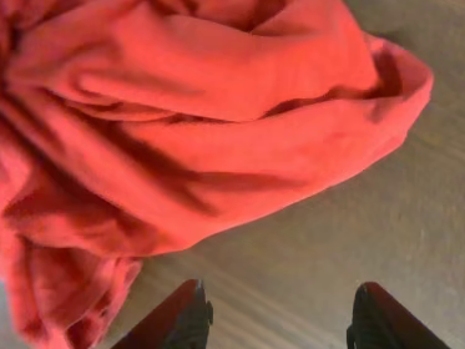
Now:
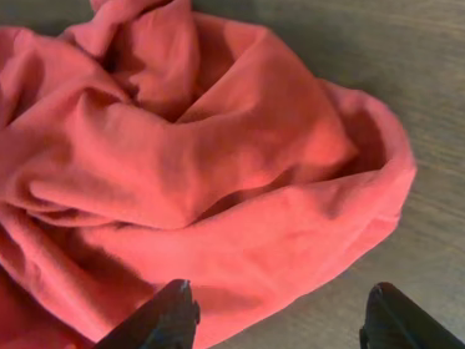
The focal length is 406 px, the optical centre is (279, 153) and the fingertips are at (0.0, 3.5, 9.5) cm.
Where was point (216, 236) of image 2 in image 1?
[271, 132]
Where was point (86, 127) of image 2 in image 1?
[148, 31]
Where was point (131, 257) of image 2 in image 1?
[182, 149]
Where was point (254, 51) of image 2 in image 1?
out of view
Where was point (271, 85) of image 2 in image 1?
[325, 21]
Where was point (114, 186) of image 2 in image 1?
[178, 85]
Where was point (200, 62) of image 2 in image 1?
out of view
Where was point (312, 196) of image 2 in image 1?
[358, 107]
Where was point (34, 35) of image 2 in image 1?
out of view
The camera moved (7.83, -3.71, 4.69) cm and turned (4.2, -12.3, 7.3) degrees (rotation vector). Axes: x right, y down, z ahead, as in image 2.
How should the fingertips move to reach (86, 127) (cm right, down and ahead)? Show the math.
Same point in image 1: (148, 31)
Lens distortion: small
Without the rotation = (148, 31) rotated by (-4.2, 12.3, -7.3) degrees = (229, 79)
Disparity in x = 229 − 86 = 143 px
Pixels from centre = 229 − 279 = -50 px
Depth = (focal length × move right − pixels from centre × move ahead) / disparity = (406 × 7.83 − (-50) × 4.69) / 143 = (3178.98 − (-234.5)) / 143 = 3413.48 / 143 = 23.9 cm
Right of the camera = (x − centre x) × depth / focal length = (86 − 279) × 23.9 / 406 = -11.4 cm
Down from the camera = (y − centre y) × depth / focal length = (127 − 153) × 23.9 / 406 = -1.5 cm
Offset = (right, down, depth) − fingertips = (-11.4, -1.5, 23.9) − (0.0, 3.5, 9.5) = (-11.4, -5.0, 14.4) cm
Between the fingers? no
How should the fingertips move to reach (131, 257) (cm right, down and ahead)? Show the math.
Same point in image 1: (182, 149)
Lens distortion: small
Without the rotation = (182, 149) rotated by (-4.2, 12.3, -7.3) degrees = (273, 185)
Disparity in x = 273 − 131 = 142 px
Pixels from centre = 273 − 279 = -6 px
Depth = (focal length × move right − pixels from centre × move ahead) / disparity = (406 × 7.83 − (-6) × 4.69) / 142 = (3178.98 − (-28.14)) / 142 = 3207.12 / 142 = 22.6 cm
Right of the camera = (x − centre x) × depth / focal length = (131 − 279) × 22.6 / 406 = -8.2 cm
Down from the camera = (y − centre y) × depth / focal length = (257 − 153) × 22.6 / 406 = 5.8 cm
Offset = (right, down, depth) − fingertips = (-8.2, 5.8, 22.6) − (0.0, 3.5, 9.5) = (-8.2, 2.3, 13.1) cm
Between the fingers? no
